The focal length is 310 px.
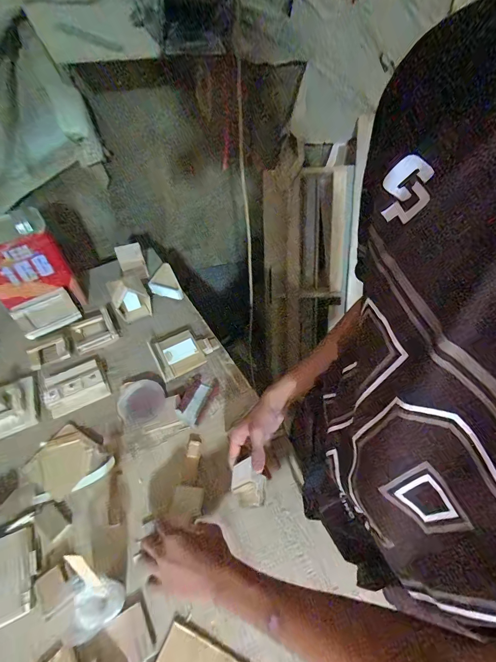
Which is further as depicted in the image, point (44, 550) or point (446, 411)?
point (44, 550)

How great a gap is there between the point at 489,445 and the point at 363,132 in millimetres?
1337

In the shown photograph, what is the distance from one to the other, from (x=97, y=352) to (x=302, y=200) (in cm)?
95.5

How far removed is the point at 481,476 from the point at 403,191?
0.191 meters

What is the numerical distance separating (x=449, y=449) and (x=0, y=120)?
1138 millimetres

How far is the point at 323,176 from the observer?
1.285m

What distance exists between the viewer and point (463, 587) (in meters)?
0.203

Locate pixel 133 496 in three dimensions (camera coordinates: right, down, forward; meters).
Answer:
(-0.211, 0.305, 0.568)

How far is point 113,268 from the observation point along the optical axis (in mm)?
1025

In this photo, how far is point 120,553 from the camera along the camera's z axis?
0.507 m

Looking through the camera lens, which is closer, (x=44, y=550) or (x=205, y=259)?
(x=44, y=550)

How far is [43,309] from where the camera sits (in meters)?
0.791

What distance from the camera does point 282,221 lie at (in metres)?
1.232

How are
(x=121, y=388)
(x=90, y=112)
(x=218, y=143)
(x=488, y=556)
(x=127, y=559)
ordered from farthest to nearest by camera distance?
(x=218, y=143)
(x=90, y=112)
(x=121, y=388)
(x=127, y=559)
(x=488, y=556)

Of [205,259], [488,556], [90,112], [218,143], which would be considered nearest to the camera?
[488,556]

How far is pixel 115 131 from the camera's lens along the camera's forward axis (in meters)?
0.877

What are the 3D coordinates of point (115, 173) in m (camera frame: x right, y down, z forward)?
(-0.435, -0.514, 1.012)

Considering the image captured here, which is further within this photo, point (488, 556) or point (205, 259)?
point (205, 259)

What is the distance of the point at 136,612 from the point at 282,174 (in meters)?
1.221

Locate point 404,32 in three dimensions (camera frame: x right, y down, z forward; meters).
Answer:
(0.480, -0.916, 0.948)

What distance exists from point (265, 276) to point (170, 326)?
574 millimetres

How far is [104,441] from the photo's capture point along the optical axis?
2.028 feet

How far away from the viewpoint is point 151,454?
617mm
